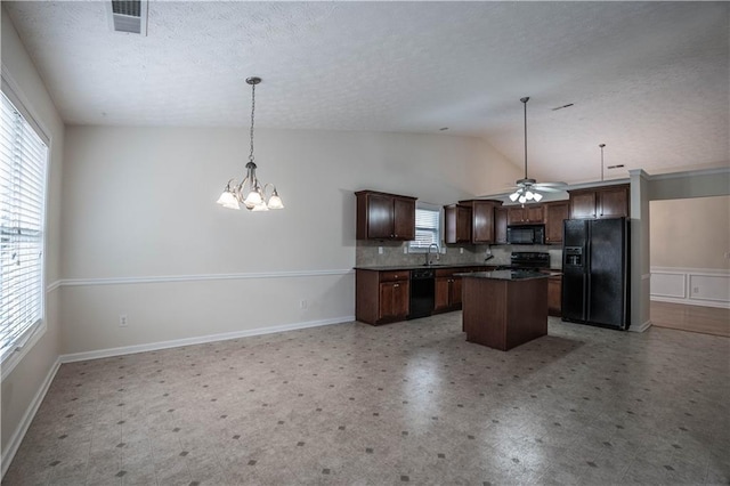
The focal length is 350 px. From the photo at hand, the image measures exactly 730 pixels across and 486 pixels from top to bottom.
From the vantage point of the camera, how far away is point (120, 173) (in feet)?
13.1

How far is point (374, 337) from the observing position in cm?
482

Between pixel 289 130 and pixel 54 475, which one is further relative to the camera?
pixel 289 130

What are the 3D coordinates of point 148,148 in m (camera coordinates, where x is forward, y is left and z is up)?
(4.12, 2.57, 1.12)

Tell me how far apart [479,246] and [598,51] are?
479cm

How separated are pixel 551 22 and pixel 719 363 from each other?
4077mm

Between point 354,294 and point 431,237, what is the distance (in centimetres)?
219

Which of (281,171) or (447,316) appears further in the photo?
(447,316)

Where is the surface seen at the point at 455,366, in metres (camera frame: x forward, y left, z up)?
(3.68, -0.96, -1.32)

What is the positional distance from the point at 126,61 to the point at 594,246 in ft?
20.9

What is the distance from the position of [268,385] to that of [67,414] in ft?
4.84

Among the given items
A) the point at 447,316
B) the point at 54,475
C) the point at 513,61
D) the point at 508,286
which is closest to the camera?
the point at 54,475

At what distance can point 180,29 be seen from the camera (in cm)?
236

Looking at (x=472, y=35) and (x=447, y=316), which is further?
(x=447, y=316)

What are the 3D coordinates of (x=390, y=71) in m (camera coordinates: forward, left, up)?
(3.51, -0.26, 1.74)

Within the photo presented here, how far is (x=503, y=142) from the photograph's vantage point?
7676 mm

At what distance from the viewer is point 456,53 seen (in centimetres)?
328

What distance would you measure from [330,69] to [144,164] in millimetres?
2533

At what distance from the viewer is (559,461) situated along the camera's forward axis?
2098 millimetres

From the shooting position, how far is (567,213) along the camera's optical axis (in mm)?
6379

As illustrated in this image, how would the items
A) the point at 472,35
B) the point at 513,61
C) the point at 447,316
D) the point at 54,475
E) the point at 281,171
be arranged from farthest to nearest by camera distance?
the point at 447,316
the point at 281,171
the point at 513,61
the point at 472,35
the point at 54,475

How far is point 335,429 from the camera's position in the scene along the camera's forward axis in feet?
7.99

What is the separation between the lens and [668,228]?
7.81 meters
